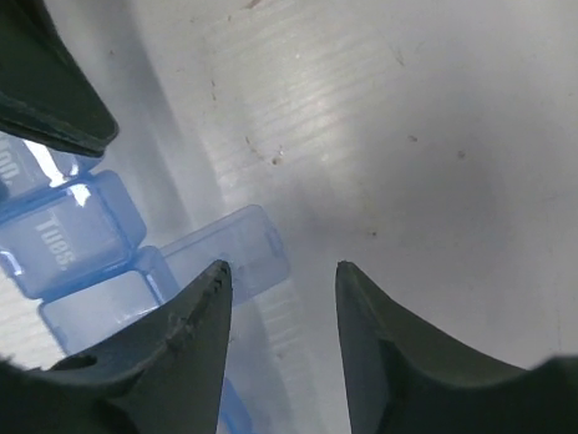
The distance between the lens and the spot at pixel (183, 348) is 0.085 metres.
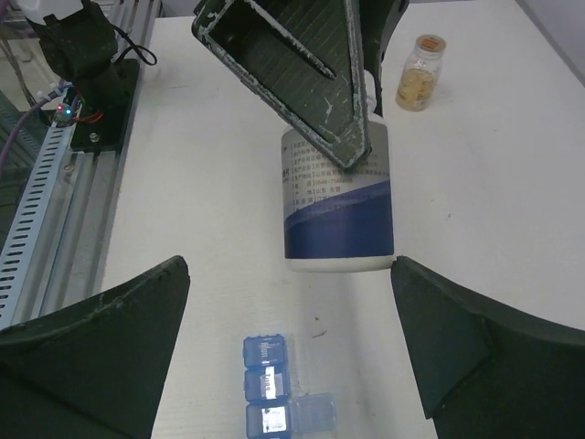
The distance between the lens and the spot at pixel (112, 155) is 0.492 metres.
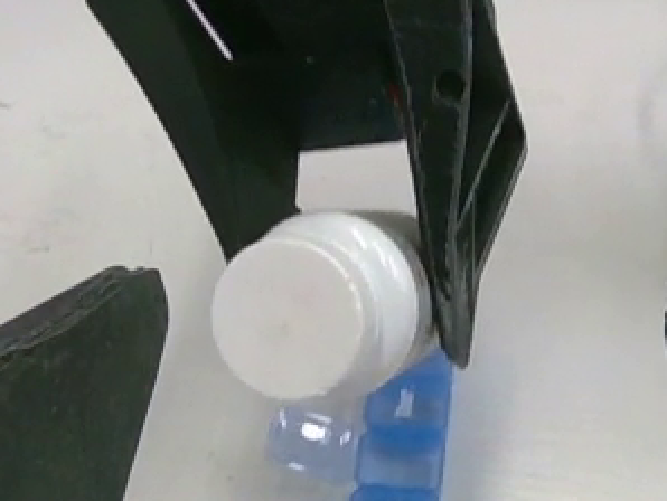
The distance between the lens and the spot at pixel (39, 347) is 0.108 metres.
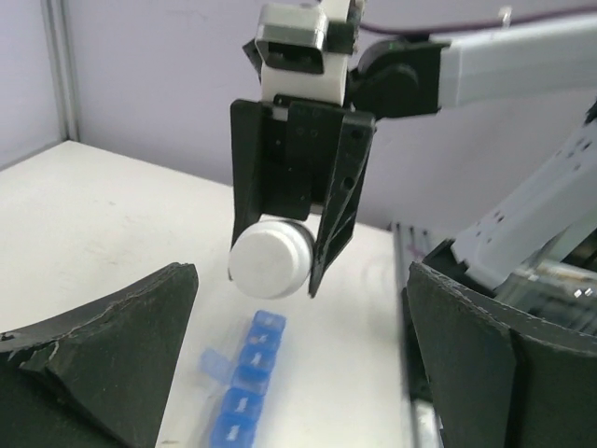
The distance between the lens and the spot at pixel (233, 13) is 0.636 metres.
